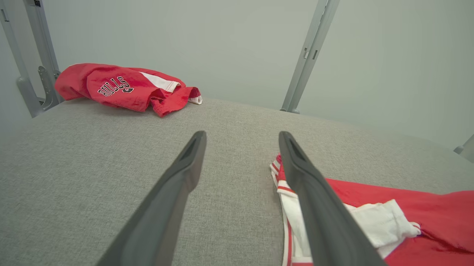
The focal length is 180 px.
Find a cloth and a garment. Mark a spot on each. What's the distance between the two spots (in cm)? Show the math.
Cloth: at (382, 222), depth: about 21.5 cm
Garment: at (127, 88), depth: about 33.7 cm
Difference in the image plane: about 42.8 cm
Depth difference = 33.7 - 21.5 = 12.2 cm
Straight-line distance = sqrt(difference in the image plane^2 + depth difference^2) = sqrt(42.8^2 + 12.2^2) = 44.5 cm
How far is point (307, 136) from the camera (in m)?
0.380
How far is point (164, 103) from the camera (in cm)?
35.2
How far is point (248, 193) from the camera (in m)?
0.234
